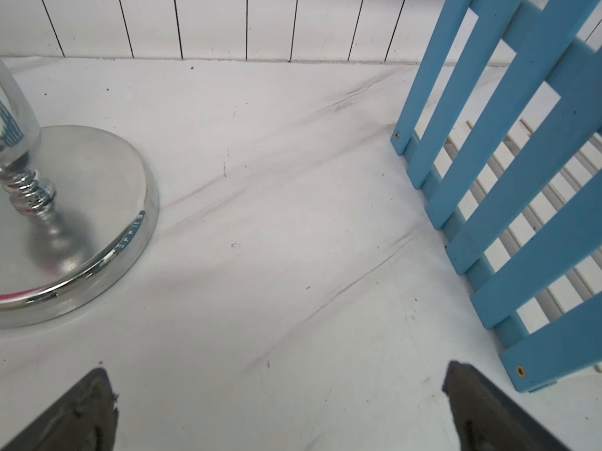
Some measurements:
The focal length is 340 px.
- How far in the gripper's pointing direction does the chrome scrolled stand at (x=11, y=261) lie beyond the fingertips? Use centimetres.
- Approx. 9.4 centimetres.
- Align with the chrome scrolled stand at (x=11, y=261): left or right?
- Left!
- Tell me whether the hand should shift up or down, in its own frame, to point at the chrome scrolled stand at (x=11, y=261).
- Down.
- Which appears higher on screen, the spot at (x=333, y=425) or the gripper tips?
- The gripper tips.
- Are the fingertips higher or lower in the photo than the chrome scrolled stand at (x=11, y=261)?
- Lower.
